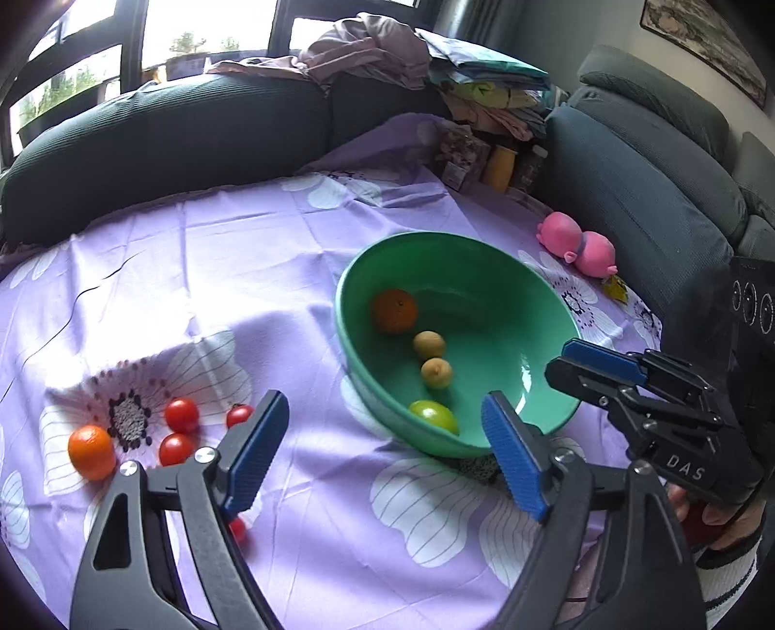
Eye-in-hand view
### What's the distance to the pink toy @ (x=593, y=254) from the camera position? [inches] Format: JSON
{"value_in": 18.2}

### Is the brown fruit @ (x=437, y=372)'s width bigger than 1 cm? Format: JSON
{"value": true}

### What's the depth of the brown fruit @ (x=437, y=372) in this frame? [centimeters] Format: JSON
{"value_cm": 24.0}

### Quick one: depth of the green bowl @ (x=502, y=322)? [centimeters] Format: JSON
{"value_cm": 29.4}

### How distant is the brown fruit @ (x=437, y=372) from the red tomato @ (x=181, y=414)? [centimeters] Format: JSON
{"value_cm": 20.4}

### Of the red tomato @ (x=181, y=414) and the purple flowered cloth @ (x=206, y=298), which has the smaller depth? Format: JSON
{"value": "red tomato"}

